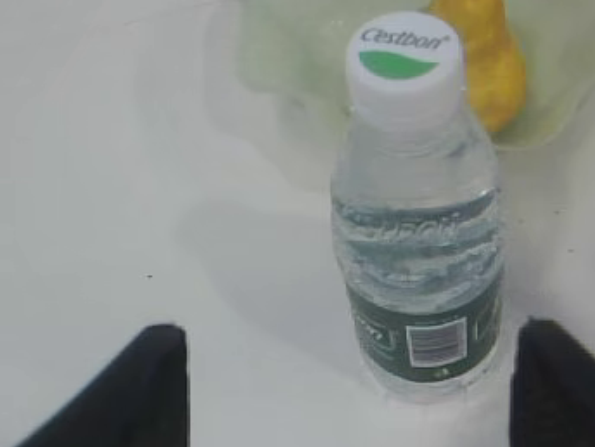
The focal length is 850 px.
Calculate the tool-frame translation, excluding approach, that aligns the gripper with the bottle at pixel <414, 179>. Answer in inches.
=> right 0.8, then down 0.8
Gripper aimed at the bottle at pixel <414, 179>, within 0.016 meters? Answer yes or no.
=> No.
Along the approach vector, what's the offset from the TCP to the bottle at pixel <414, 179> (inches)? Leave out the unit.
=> 5.0
